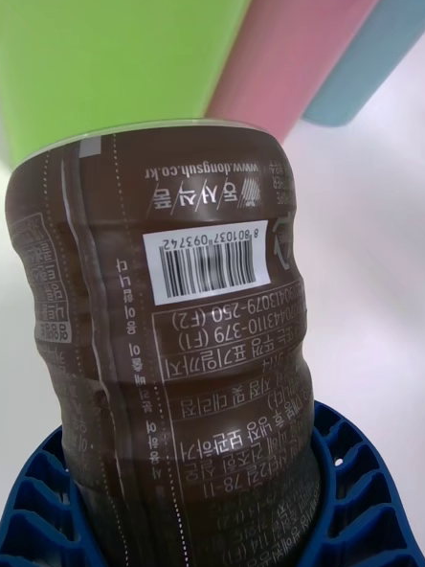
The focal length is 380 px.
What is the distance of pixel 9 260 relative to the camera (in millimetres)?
276

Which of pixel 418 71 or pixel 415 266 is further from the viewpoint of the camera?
pixel 418 71

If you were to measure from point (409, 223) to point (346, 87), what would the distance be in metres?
0.177

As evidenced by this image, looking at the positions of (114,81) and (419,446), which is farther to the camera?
(419,446)

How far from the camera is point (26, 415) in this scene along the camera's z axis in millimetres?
233

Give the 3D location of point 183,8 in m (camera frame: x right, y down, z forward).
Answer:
(-0.014, -0.131, 0.177)

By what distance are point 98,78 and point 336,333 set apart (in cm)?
27.1

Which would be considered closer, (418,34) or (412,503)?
(412,503)

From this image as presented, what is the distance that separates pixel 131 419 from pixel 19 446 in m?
0.202

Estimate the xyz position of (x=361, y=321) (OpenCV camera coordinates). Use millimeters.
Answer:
(140, 36, 355)

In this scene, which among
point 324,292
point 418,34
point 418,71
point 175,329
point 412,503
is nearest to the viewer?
point 175,329

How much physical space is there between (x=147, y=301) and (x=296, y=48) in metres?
0.307

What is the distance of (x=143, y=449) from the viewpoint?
0.065 metres

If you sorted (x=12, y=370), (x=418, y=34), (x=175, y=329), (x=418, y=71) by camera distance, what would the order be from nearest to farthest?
1. (x=175, y=329)
2. (x=12, y=370)
3. (x=418, y=34)
4. (x=418, y=71)

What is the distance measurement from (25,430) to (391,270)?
0.365 metres

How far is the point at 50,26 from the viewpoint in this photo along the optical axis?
0.179 meters

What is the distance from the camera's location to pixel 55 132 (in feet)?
0.781

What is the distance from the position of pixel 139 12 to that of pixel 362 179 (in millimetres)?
360

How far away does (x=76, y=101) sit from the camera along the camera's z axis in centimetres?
21.4

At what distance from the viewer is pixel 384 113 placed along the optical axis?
1.802ft

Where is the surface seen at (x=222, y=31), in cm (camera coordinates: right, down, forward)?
(0.6, -13.9, 20.5)

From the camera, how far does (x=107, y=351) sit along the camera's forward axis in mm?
65

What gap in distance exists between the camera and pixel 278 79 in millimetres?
318
